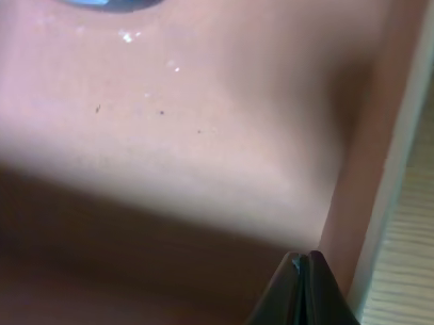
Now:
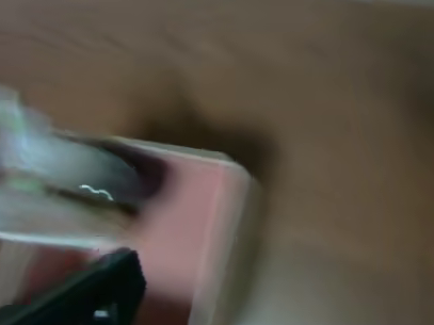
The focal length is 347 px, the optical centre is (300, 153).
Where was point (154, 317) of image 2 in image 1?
[167, 254]
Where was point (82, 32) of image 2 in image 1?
out of view
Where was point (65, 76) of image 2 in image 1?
out of view
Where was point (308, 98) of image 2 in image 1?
out of view
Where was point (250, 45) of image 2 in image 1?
out of view
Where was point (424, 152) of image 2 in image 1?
out of view
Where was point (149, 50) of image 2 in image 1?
out of view
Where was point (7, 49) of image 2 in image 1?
out of view
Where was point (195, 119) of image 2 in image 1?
out of view
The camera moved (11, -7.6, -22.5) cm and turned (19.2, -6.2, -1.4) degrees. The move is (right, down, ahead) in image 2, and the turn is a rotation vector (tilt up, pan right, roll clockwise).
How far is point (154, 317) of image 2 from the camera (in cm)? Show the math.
Same point in image 1: (167, 254)
Lens distortion: small
Without the rotation = (167, 254) rotated by (-19.2, 6.2, 1.4) degrees = (186, 389)
Parallax in y = 389 − 317 = 72 px
Pixels from centre = 389 − 153 = 236 px
Depth = (focal length × move down − pixels from centre × move ahead) ÷ parallax = (347 × (-7.6) − 236 × (-22.5)) ÷ 72 = (-2637.2 − (-5310)) ÷ 72 = 2672.8 ÷ 72 = 37.1 cm
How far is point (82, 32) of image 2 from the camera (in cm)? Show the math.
Same point in image 1: out of view, so can't triangulate
Depth ≈ 50.0 cm
